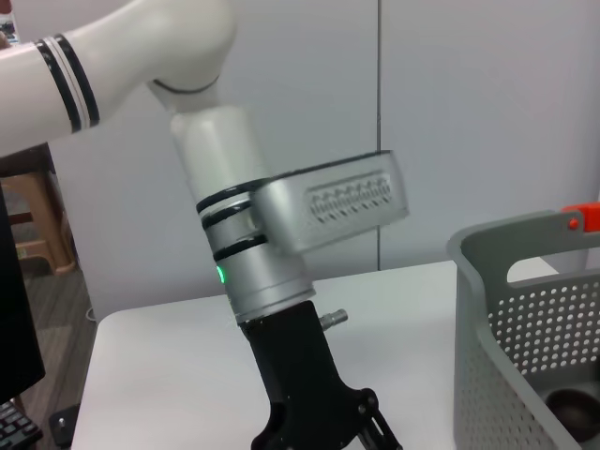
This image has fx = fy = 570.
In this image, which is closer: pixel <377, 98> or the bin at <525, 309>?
The bin at <525, 309>
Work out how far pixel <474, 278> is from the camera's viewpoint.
384 mm
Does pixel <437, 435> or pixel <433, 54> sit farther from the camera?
Pixel <433, 54>
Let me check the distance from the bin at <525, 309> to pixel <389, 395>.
155 mm
